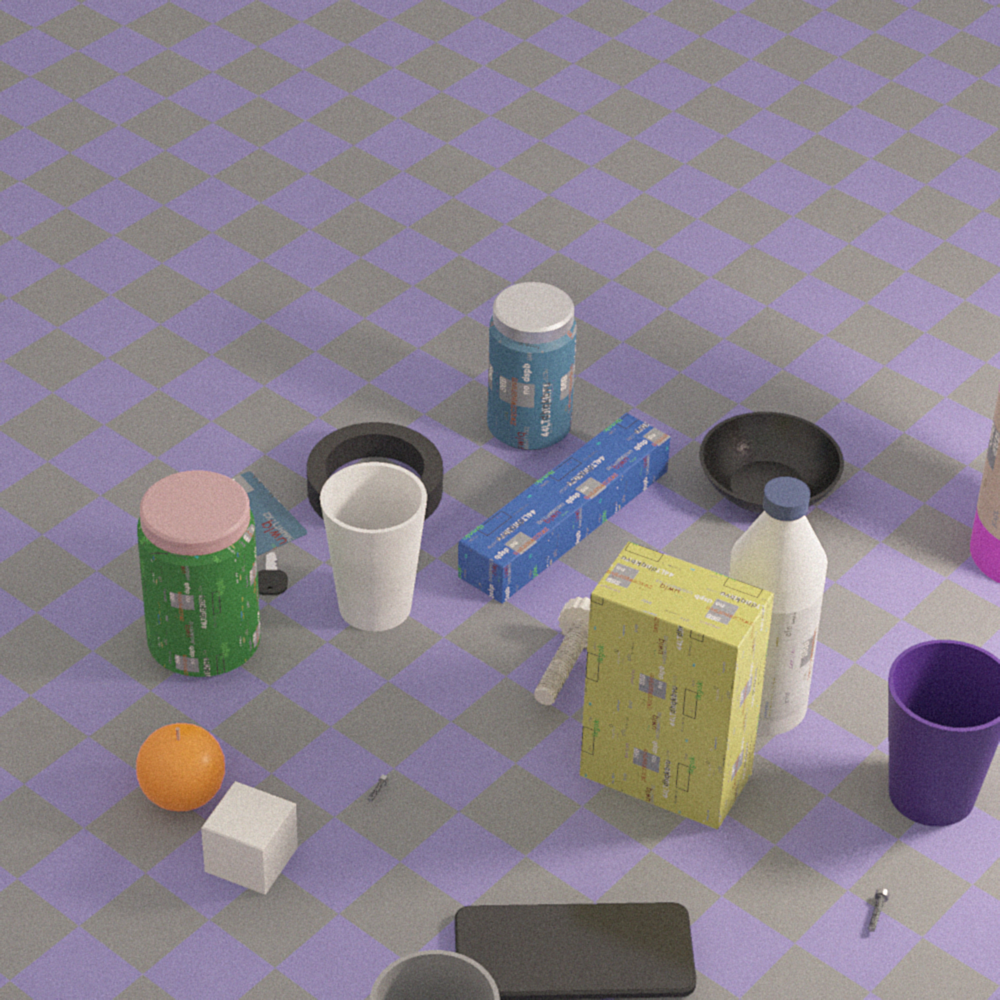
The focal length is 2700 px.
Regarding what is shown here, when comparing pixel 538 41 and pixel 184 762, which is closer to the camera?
pixel 184 762

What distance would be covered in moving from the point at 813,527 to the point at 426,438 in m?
0.30

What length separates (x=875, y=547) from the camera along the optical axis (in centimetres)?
204.0

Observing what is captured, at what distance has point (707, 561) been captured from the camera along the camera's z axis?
2.02 meters

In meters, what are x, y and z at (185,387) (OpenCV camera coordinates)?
(-0.252, -0.090, 2.165)

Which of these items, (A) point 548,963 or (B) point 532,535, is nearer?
(A) point 548,963

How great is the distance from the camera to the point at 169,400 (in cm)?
215.2

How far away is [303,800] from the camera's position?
1.84m

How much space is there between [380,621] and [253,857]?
25.8 cm

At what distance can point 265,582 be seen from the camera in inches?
78.47

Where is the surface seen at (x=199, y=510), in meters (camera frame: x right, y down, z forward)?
(-0.207, 0.007, 1.855)

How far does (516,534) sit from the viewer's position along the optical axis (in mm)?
1987

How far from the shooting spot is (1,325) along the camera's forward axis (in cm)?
221.9

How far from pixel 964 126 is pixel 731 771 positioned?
2.912ft

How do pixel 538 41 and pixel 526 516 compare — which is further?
pixel 538 41

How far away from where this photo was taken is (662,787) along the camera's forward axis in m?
1.82

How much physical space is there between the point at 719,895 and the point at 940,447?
19.79 inches
